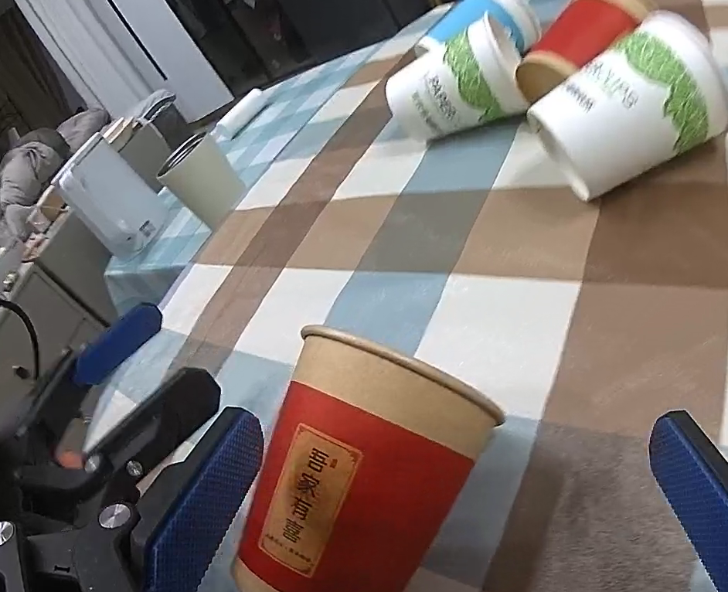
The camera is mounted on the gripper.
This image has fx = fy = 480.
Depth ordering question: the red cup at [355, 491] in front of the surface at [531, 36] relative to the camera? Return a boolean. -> true
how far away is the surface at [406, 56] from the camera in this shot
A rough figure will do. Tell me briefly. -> Estimated at 508 mm.
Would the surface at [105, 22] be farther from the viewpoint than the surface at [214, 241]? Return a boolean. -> true
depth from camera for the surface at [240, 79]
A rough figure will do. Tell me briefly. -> Somewhere near 3575 mm.
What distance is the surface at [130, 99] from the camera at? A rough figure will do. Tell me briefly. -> Its depth is about 3481 mm.
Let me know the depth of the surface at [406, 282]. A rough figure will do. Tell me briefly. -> About 256 mm.
